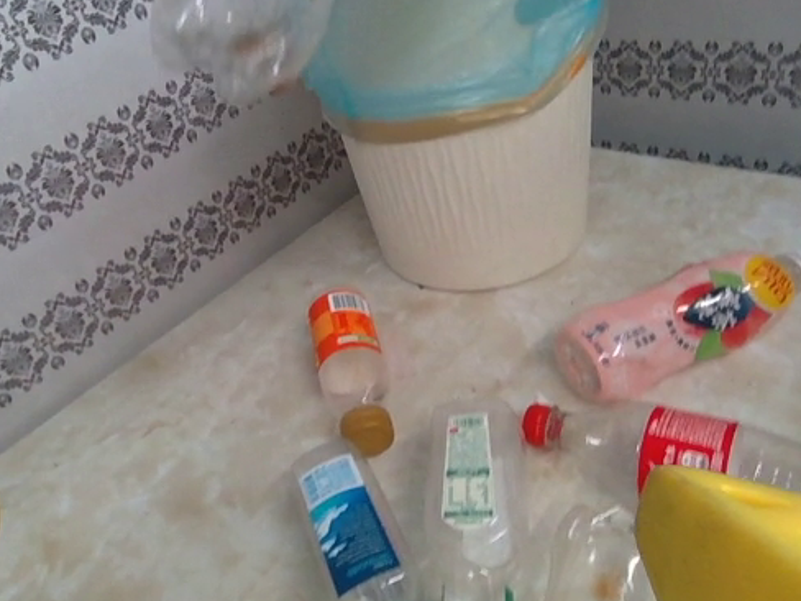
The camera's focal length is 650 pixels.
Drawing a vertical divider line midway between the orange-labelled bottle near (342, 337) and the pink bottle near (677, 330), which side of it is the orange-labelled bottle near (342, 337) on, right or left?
left
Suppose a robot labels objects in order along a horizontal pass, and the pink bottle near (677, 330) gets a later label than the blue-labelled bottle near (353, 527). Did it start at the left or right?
left
